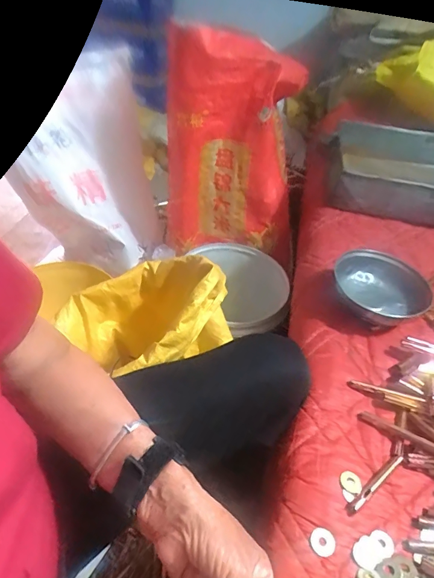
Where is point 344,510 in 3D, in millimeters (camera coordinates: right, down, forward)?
(127, 222, 398)

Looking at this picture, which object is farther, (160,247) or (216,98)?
(160,247)

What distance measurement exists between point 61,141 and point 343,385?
2.832ft

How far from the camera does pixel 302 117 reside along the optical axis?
2.285m

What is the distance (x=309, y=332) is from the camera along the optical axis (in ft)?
1.888

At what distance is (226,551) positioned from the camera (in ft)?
0.955

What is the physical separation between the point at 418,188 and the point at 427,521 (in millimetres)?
647

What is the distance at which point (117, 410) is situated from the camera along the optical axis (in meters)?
0.376

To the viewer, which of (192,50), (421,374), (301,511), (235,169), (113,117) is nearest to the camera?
(301,511)

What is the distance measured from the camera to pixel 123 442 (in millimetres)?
350

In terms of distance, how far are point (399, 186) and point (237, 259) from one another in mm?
394

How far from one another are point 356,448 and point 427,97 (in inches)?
54.02

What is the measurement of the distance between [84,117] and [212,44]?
0.363 m

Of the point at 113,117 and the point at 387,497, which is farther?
the point at 113,117

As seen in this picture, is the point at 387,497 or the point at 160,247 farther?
the point at 160,247

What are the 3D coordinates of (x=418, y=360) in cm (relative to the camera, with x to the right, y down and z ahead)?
(27.3, 9.8, 54.0)

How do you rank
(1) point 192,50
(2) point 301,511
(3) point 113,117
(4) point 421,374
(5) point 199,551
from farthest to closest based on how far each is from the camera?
(3) point 113,117
(1) point 192,50
(4) point 421,374
(2) point 301,511
(5) point 199,551

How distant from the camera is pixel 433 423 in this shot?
46.9 centimetres

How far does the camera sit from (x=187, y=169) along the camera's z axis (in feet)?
2.976

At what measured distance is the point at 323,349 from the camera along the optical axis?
0.544m

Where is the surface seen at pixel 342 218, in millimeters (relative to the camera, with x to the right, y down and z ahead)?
(260, -146, 828)

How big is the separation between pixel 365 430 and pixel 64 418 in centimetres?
33.6

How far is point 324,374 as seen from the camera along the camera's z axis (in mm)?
516
